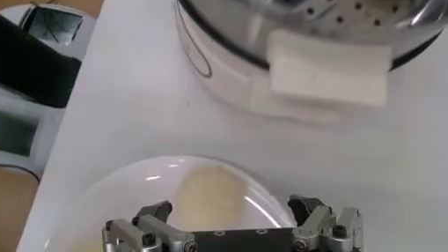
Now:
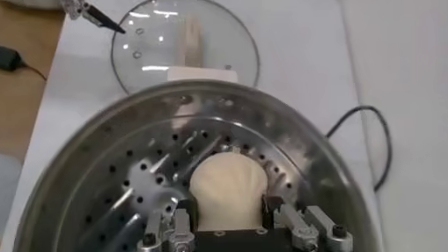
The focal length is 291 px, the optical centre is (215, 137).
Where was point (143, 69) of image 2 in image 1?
out of view
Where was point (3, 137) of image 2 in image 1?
[94, 15]
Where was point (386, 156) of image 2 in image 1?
out of view
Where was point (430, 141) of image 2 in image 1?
out of view
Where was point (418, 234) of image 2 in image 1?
out of view
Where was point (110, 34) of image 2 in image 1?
out of view
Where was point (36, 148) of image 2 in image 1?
out of view
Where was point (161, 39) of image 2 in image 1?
out of view
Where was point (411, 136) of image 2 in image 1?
out of view
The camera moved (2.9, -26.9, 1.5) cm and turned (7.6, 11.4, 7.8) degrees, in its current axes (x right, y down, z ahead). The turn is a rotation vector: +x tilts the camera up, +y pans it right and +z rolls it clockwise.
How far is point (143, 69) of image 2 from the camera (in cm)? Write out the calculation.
Same point in image 1: out of view, so can't triangulate
Depth by eye ≈ 52.3 cm
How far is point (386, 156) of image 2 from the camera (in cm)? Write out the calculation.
Same point in image 1: out of view, so can't triangulate
Depth by eye ≈ 51.7 cm
